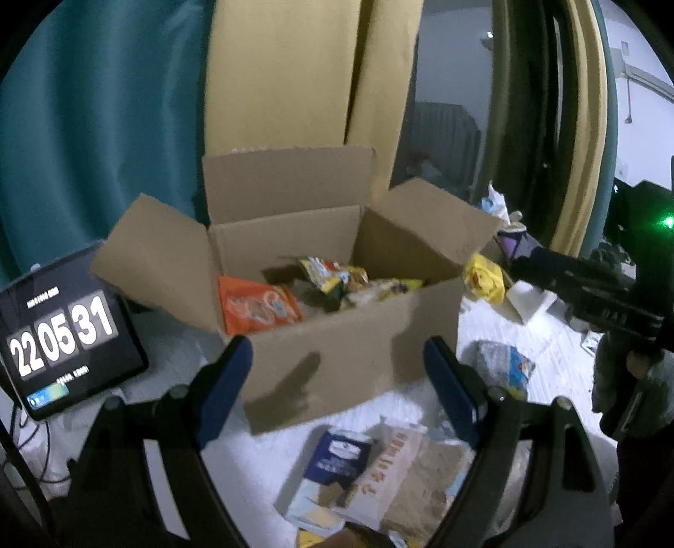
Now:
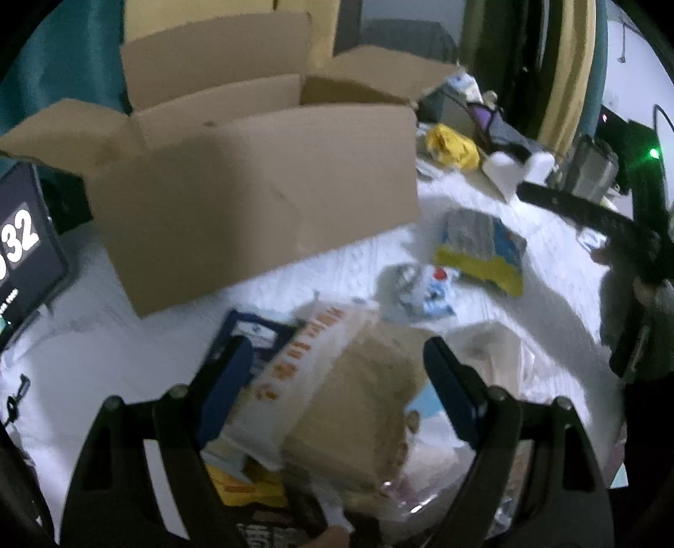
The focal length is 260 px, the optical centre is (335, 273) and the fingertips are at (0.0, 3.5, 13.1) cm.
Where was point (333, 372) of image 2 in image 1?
[407, 477]
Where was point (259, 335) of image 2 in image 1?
[348, 450]
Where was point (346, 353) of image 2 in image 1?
[413, 465]
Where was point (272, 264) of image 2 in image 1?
[354, 402]
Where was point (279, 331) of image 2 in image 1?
[361, 447]
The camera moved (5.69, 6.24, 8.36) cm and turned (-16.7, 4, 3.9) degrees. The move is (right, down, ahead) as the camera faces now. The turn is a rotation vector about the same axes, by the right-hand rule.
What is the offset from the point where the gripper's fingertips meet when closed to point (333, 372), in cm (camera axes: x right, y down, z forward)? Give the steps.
Same point in image 1: (407, 477)
Lens distortion: too large to triangulate
Depth ≈ 12.1 cm
Right of the camera ≈ -0.1 cm
Down from the camera ≈ 4.9 cm
From the fingertips = (right, down, depth) − fingertips = (-0.1, 4.9, 12.1) − (0.0, 3.5, 13.1) = (-0.1, 1.4, -1.0) cm
Would closing now pinch that exact spot? maybe
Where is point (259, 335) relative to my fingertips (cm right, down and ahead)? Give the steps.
Same point in image 1: (348, 450)
Lens distortion: too large to triangulate
Depth ≈ 16.5 cm
Right of the camera ≈ -5.1 cm
Down from the camera ≈ 4.2 cm
From the fingertips = (right, down, depth) − fingertips = (-5.1, 4.2, 16.5) − (0.0, 3.5, 13.1) = (-5.1, 0.7, 3.4) cm
Would closing now pinch that exact spot? no
